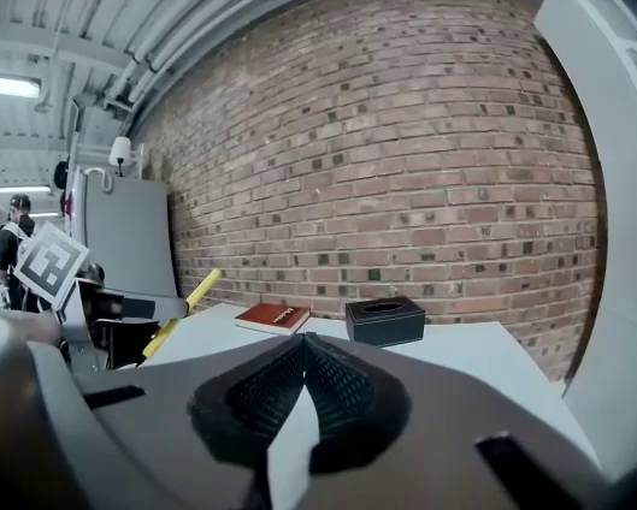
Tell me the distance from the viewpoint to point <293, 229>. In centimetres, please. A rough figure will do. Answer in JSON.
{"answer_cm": 68}
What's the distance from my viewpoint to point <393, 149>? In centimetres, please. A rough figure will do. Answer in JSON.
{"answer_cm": 51}
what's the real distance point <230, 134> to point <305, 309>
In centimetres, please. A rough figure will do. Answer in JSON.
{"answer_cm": 89}
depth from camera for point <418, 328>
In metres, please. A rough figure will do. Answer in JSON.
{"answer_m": 0.45}
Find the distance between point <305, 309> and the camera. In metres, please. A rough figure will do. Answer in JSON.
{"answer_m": 0.68}
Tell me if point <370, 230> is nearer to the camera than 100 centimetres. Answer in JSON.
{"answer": true}
